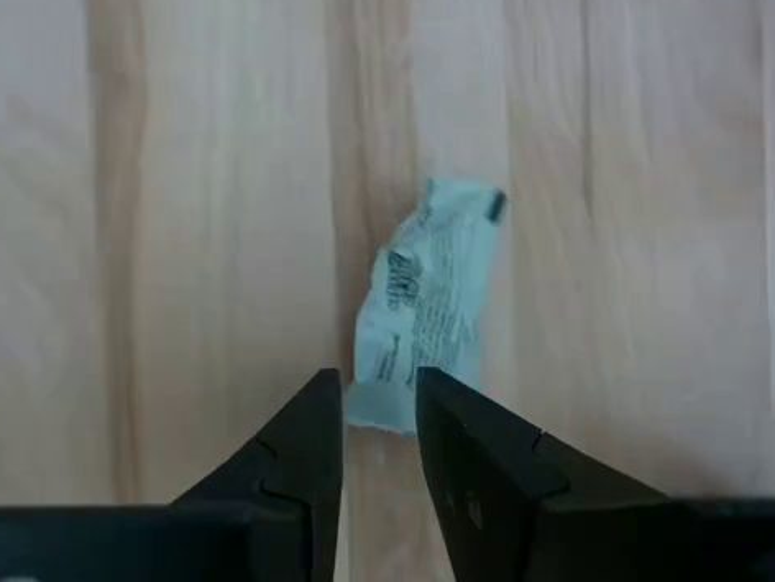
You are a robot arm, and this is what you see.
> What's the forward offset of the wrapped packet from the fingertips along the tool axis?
approx. 0.4 in
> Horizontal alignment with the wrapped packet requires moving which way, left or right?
right
